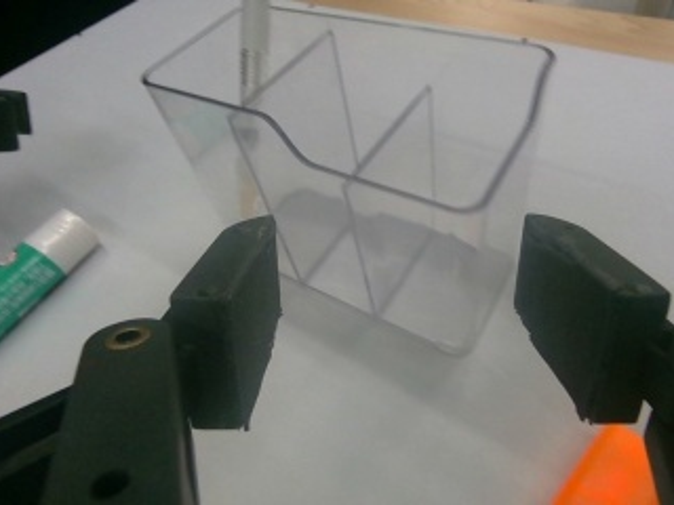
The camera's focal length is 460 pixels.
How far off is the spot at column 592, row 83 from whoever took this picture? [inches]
approx. 11.1 inches
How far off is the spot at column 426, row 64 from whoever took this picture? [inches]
approx. 6.4 inches
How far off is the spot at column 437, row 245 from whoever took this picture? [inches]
approx. 5.3 inches
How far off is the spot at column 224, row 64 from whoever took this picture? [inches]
approx. 7.4 inches
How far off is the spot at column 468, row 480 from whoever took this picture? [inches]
approx. 6.1 inches
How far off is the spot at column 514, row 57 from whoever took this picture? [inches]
approx. 5.6 inches
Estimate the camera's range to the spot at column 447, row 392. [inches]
approx. 6.9 inches
